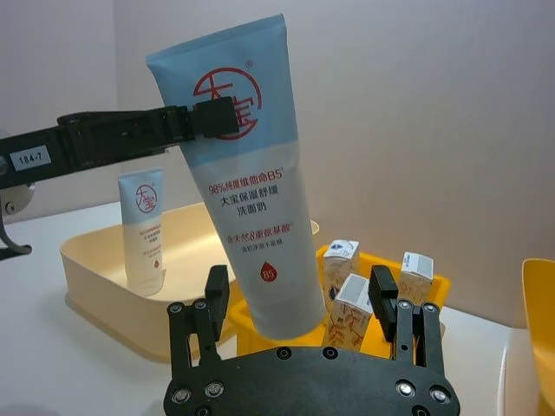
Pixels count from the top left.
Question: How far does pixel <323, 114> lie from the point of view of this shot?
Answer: That's 56.1 cm.

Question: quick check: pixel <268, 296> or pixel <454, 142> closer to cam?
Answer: Should be pixel <268, 296>.

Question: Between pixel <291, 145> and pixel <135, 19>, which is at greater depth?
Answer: Pixel <135, 19>, by depth.

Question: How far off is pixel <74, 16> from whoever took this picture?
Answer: Close to 74.4 cm.

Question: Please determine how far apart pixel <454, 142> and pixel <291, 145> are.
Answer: About 37.4 cm.

